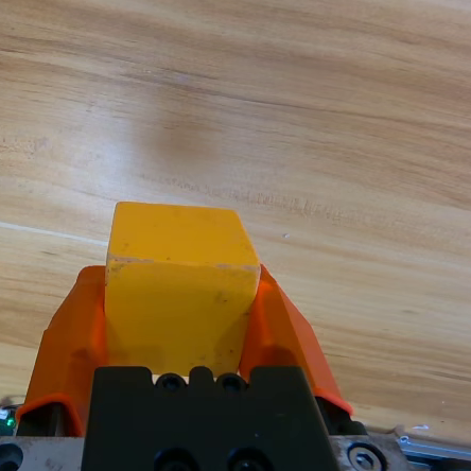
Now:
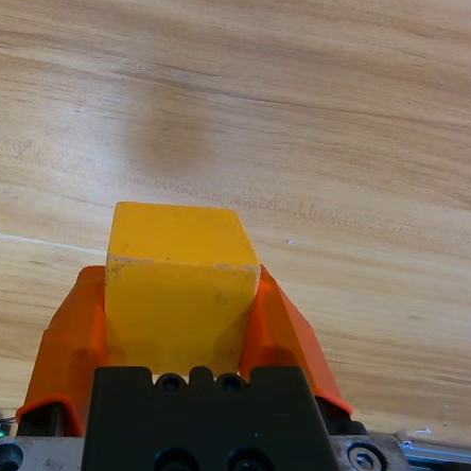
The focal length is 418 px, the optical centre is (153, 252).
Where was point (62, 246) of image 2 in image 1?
[72, 237]
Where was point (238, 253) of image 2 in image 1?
moved
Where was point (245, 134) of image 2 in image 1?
[243, 133]
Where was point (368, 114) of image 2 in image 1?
[358, 114]
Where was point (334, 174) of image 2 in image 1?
[327, 171]
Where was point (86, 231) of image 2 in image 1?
[95, 224]
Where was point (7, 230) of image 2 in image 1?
[22, 222]
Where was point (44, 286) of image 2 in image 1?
[54, 276]
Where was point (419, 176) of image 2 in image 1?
[408, 174]
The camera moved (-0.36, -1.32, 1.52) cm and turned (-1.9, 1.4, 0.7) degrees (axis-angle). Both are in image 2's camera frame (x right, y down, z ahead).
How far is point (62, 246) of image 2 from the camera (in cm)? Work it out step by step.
Same point in image 1: (72, 237)
Lens distortion: small
Corrected for the turn = (72, 237) rotated by (1.9, -1.4, -0.7) degrees = (61, 224)
Shift in y = 224 - 246 = -22 px
Pixels from centre = 224 - 252 = -28 px
Depth = (focal length · move down - pixels from centre · move ahead) / shift = (418 · (-1.32) - (-28) · 1.52) / (-22) = (-551.76 - (-42.56)) / (-22) = -509.2 / (-22) = 23.1 cm
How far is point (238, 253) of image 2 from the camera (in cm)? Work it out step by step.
Same point in image 1: it moved, so can't triangulate
Depth ≈ 11.7 cm
